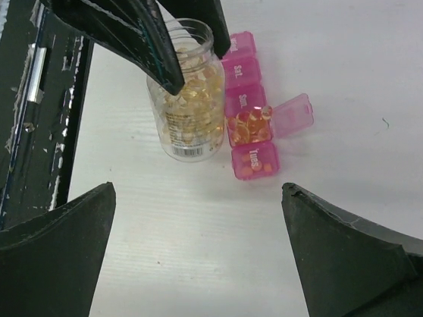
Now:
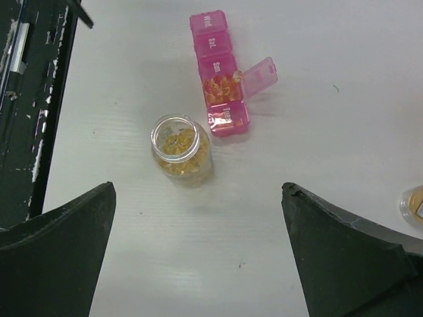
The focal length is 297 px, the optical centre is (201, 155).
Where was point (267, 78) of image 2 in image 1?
[301, 119]
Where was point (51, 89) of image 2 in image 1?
[67, 120]
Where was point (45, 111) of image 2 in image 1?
[61, 145]
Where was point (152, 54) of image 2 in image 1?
hidden
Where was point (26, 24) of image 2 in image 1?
[43, 49]
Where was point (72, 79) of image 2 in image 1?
[88, 109]
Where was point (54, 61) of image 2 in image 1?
[71, 90]
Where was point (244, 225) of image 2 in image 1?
[271, 284]
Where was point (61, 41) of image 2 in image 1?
[77, 67]
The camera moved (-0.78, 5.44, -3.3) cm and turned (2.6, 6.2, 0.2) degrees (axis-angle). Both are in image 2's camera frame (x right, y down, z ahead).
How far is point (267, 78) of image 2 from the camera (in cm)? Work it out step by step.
Same point in image 1: (301, 119)
Lens distortion: small
Without the rotation = (301, 119) rotated by (-2.6, -6.2, -0.2) degrees = (266, 133)
Parallax in y = 133 - 78 = 55 px
Pixels from centre = 133 - 155 = -22 px
Depth = (focal length × move down - pixels from centre × move ahead) / parallax = (297 × 5.44 - (-22) × (-3.3)) / 55 = (1615.68 - 72.6) / 55 = 1543.08 / 55 = 28.1 cm
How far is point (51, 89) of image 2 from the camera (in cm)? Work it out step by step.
Same point in image 1: (67, 120)
Lens distortion: small
Without the rotation = (67, 120) rotated by (-2.6, -6.2, -0.2) degrees = (27, 133)
Parallax in y = 133 - 89 = 44 px
Pixels from centre = 133 - 155 = -22 px
Depth = (focal length × move down - pixels from centre × move ahead) / parallax = (297 × 5.44 - (-22) × (-3.3)) / 44 = (1615.68 - 72.6) / 44 = 1543.08 / 44 = 35.1 cm
